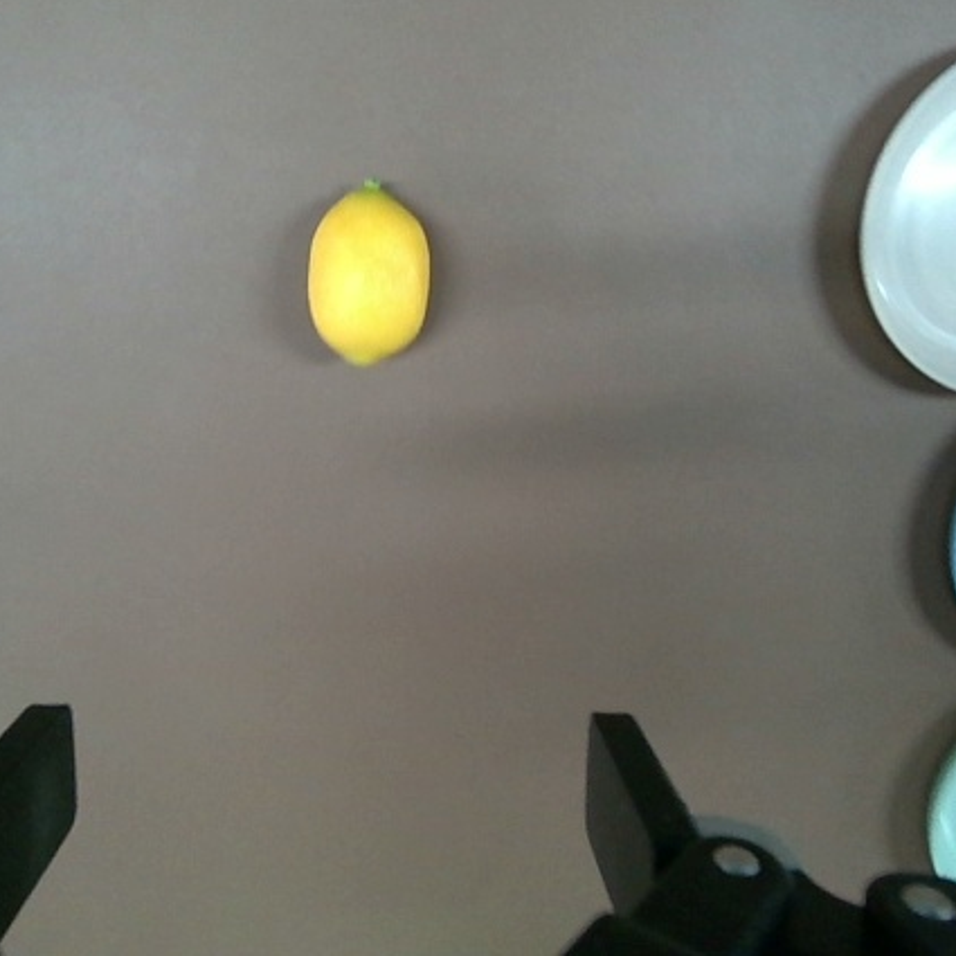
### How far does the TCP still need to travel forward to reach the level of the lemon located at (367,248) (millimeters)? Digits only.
276

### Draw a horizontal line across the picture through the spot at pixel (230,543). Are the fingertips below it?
yes

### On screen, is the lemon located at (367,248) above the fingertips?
yes

